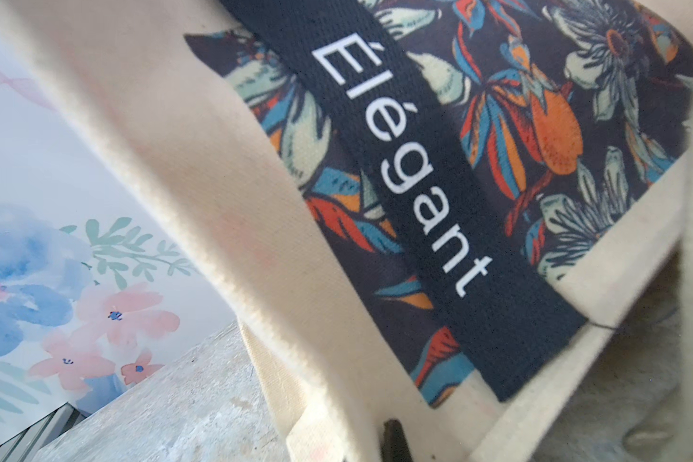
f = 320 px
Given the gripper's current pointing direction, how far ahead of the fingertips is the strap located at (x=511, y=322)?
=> Along where the gripper points, the separation between its tips and the strap located at (x=511, y=322) is 2.3 centimetres.
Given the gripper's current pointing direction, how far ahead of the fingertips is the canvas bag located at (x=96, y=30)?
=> Along where the gripper points, the separation between its tips and the canvas bag located at (x=96, y=30) is 2.3 centimetres.
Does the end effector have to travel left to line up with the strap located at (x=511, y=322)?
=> nope
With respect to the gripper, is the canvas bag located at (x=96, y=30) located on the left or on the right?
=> Relative to the end effector, the canvas bag located at (x=96, y=30) falls on the left.
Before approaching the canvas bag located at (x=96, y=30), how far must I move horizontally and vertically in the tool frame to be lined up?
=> In the gripper frame, pointing the fingers straight at the canvas bag located at (x=96, y=30) calls for a shift of 6.8 centimetres left and 9.8 centimetres up.
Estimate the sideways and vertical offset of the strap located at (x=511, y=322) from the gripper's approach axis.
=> To line the gripper up with the strap located at (x=511, y=322) in its own frame, it should move 3.9 centimetres right and 2.2 centimetres up.
